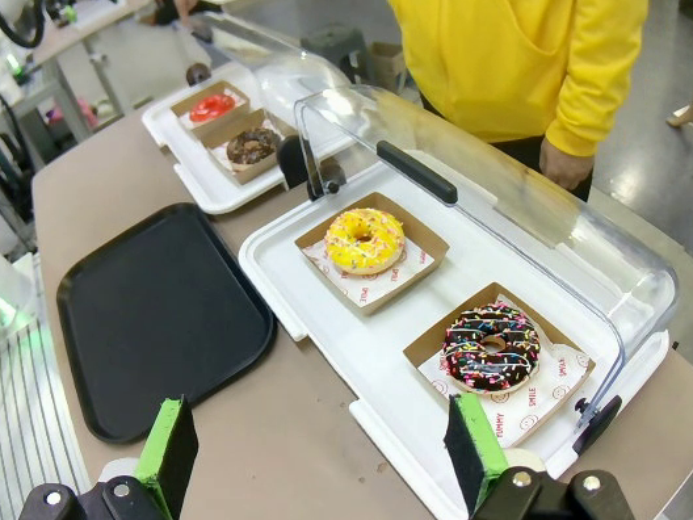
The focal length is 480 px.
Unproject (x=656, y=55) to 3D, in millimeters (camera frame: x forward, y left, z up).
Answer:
(2174, -1789, 1176)

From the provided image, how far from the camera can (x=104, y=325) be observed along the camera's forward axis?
68.2 centimetres

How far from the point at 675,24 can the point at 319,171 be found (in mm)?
3122

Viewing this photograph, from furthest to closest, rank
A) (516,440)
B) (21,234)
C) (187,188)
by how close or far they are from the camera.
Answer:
(21,234) → (187,188) → (516,440)

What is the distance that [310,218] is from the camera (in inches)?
26.74

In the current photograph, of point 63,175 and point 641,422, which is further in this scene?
point 63,175

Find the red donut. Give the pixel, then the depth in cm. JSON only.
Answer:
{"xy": [211, 108], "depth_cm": 94.8}

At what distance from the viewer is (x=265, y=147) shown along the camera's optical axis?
82.2 centimetres

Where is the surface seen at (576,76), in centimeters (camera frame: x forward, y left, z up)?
(52.9, -29.2, 23.2)

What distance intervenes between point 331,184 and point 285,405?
0.32 metres

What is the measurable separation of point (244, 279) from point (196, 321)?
90 mm

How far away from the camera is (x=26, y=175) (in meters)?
1.86

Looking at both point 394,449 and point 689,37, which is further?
point 689,37

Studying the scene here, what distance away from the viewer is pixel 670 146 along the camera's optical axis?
1707 millimetres

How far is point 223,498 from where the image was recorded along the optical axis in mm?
456

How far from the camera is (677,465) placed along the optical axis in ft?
1.14

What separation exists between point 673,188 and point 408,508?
177.7 cm

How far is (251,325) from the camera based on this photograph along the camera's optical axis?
23.71 inches
